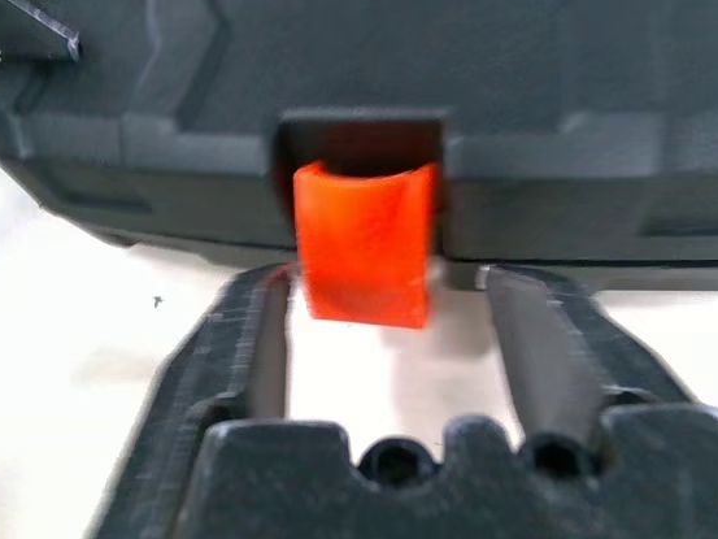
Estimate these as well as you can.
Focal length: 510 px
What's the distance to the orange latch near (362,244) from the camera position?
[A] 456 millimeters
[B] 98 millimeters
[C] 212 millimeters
B
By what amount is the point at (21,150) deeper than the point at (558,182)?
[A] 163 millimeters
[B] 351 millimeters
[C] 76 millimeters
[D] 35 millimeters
D
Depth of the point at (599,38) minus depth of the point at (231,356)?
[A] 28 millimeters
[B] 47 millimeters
A
